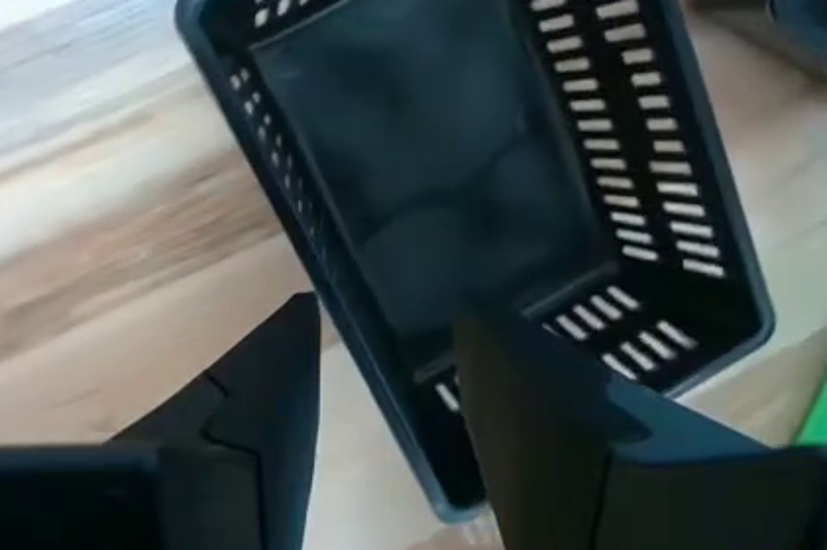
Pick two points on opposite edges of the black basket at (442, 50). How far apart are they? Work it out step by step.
Actual span ≈ 11.2 cm
Edges: (305, 263), (694, 63)
Apparent span = √((694 − 305)² + (263 − 63)²) = 437 px
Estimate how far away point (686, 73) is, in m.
0.162
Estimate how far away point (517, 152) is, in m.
0.213
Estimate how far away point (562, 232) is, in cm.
22.2
